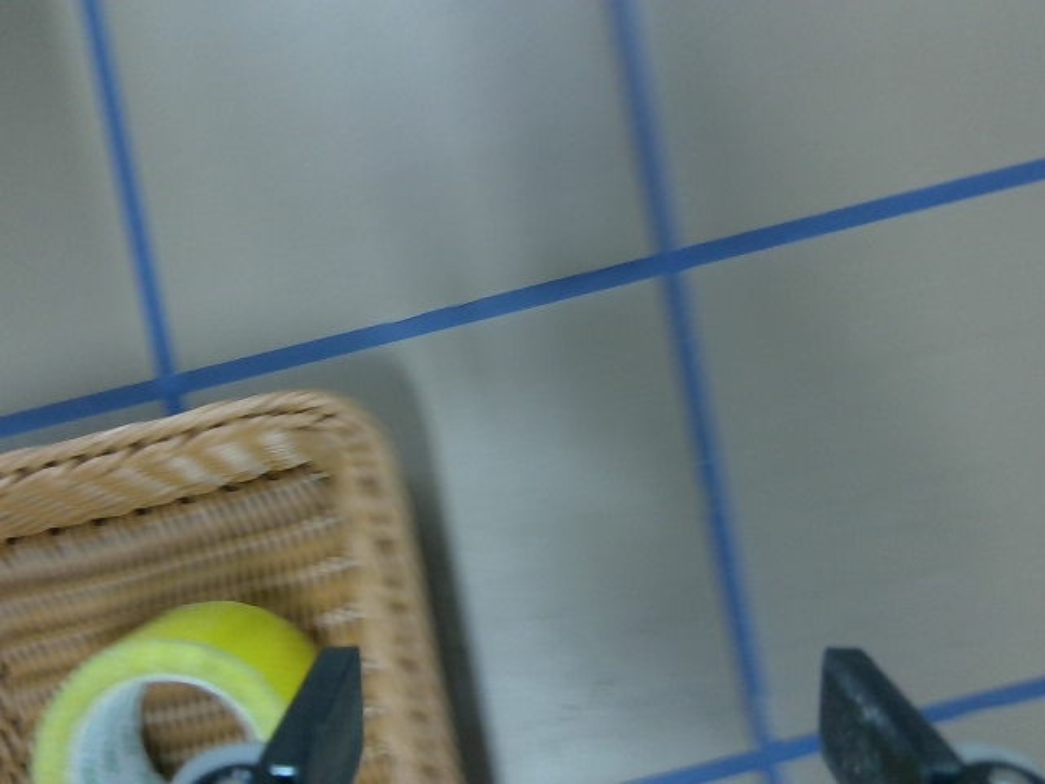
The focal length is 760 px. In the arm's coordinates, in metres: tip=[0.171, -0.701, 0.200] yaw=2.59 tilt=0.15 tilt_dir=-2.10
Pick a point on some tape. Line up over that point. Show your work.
Tape: at (231, 649)
Where the gripper would land: (559, 529)
Offset right in the picture ≈ -0.135 m
Offset up in the picture ≈ -0.038 m
Picture right, in the arm's axes = (cos(yaw), sin(yaw)) = (cos(2.59), sin(2.59)) = (-0.852, 0.524)
Picture up, in the arm's axes = (-sin(yaw), cos(yaw)) = (-0.524, -0.852)
Move = offset right × picture right + offset up × picture up = -0.135 × (-0.852, 0.524) + (-0.038) × (-0.524, -0.852) = (0.135, -0.038) m
New position = tip + move = (0.171, -0.701) + (0.135, -0.038) = (0.306, -0.739) m
Length of the move = √(0.135² + (-0.038)²) = 0.140 m
Lined up before moving (within 0.02 m)? 0.140 ≥ 0.02, so no
